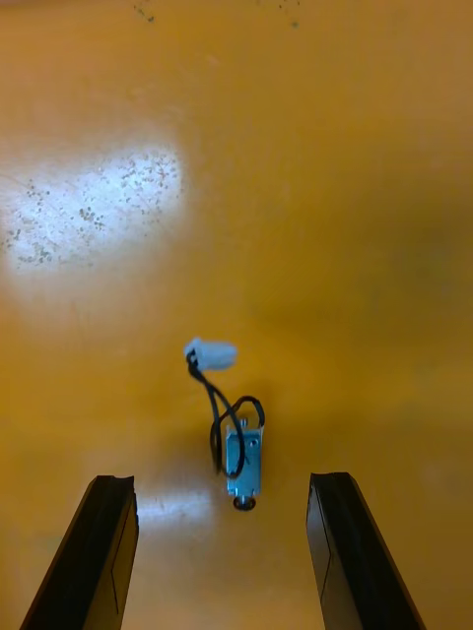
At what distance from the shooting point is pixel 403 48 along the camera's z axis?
100 mm

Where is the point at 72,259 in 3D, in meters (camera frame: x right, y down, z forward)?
(-0.046, -0.014, 0.115)

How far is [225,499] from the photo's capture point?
0.127 metres

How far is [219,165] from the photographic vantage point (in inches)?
4.25

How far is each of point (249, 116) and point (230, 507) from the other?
12.1 centimetres

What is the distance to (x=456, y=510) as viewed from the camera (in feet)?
0.403

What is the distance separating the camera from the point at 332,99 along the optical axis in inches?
4.07

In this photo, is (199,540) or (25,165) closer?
(25,165)

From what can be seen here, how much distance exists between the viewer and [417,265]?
0.360 ft

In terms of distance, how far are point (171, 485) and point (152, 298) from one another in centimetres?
6.3

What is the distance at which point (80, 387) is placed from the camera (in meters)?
0.122

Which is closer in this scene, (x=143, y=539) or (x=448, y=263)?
(x=448, y=263)

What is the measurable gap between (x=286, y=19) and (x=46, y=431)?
14.1cm

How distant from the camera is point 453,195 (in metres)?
0.106

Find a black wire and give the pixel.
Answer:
[216, 436]

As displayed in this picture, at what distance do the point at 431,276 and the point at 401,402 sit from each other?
1.53 inches

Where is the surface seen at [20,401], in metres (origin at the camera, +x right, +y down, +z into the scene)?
(-0.067, 0.031, 0.124)
